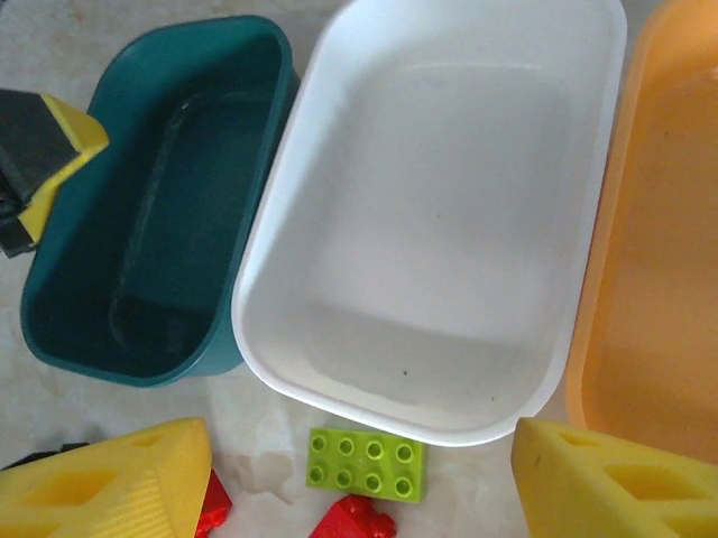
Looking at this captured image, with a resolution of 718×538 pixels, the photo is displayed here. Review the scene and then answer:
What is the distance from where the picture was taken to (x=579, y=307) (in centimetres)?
17.7

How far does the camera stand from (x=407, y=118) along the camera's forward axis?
0.298 m

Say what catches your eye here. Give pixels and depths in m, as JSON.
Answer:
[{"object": "green lego", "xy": [367, 463], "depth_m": 0.230}, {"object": "orange tray", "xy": [662, 224], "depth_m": 0.229}]

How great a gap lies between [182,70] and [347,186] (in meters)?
0.168

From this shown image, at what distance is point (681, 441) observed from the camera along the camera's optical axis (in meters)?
0.203

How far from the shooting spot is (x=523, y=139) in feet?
0.876

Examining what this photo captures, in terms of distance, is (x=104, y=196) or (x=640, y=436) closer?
(x=640, y=436)

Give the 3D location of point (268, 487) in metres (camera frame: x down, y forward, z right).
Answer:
(0.130, 0.266, -0.055)

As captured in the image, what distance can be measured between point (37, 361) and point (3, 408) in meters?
0.046

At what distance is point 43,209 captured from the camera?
0.973 feet

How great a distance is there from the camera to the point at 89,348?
11.73 inches

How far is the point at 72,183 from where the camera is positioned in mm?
306

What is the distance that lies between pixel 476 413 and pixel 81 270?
28.6 cm

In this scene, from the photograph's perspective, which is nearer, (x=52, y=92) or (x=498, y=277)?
(x=498, y=277)

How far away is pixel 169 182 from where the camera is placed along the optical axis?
35.9 centimetres

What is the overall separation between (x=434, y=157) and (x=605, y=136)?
0.368ft

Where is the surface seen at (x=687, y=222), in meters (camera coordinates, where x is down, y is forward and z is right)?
(-0.027, 0.225, 0.169)
